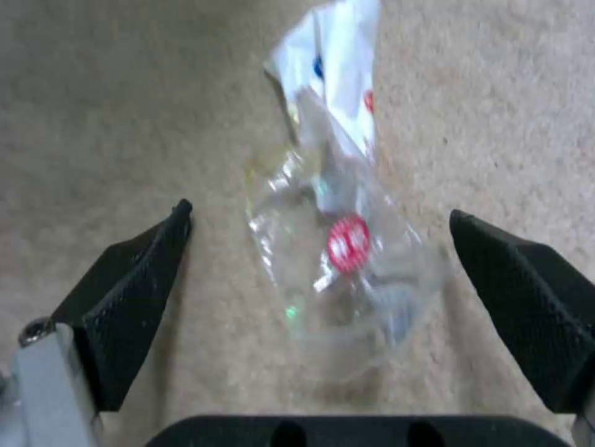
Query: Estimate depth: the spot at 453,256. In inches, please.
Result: About 5.3 in.
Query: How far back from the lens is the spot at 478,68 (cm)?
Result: About 17.3 cm.
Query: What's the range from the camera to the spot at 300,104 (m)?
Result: About 0.138 m.
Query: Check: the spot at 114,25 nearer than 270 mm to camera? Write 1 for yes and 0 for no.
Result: 1
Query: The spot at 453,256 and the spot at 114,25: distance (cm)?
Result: About 19.4 cm.
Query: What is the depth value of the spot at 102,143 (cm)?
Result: About 14.2 cm.
